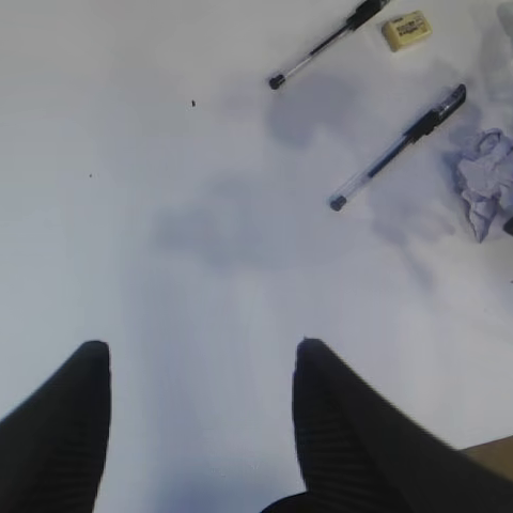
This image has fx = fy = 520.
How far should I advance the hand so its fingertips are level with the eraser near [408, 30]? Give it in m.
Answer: 0.336 m in the pointing direction.
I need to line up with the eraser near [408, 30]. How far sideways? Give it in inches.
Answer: From here, 6.3 in right.
